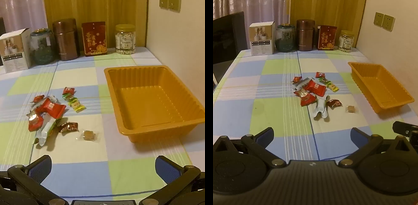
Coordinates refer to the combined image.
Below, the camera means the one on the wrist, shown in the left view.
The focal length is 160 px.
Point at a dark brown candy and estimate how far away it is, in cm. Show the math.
Pixel: (69, 127)
Edge pixels: (58, 128), (78, 126)
Apparent size = sqrt((78 - 58)**2 + (128 - 126)**2) = 20 px
Actual size ~ 5.0 cm
Depth = focal length * actual size / apparent size = 160 * 5.0 / 20 = 40.0 cm
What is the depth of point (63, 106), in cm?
42.8
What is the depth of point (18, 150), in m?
0.342
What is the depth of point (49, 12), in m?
0.613
